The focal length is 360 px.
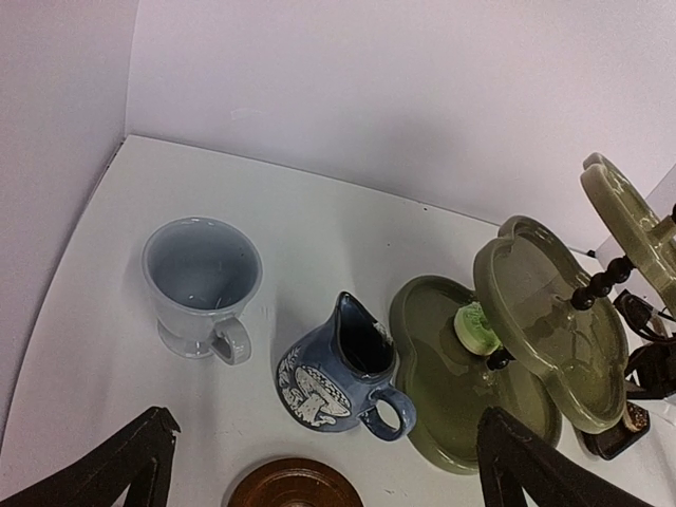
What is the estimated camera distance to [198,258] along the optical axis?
27.8 cm

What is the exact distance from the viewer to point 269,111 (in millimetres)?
469

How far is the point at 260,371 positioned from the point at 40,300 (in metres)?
0.22

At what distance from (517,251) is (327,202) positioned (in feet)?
0.87

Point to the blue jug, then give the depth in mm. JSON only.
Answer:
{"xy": [336, 375], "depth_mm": 248}

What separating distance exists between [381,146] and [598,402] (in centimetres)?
44.0

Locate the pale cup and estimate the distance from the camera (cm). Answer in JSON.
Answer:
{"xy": [200, 283], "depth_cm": 29.1}

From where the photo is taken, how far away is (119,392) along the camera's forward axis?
0.24 meters

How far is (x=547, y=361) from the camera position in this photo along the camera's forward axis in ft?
0.75

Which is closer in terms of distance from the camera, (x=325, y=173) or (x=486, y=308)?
(x=486, y=308)

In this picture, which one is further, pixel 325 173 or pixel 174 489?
pixel 325 173

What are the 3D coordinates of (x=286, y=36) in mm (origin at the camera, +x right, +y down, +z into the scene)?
(-51, -261, 391)

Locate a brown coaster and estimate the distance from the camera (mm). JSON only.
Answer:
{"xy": [294, 483], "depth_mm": 236}

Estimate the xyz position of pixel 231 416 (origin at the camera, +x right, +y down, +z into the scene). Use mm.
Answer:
(-78, 139, 266)

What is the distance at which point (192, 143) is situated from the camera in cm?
49.3

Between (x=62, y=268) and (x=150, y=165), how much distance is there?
0.19 m

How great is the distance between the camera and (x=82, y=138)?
0.30 m

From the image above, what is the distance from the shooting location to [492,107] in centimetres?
47.8

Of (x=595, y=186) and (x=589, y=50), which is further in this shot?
(x=589, y=50)

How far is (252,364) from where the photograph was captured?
1.002ft
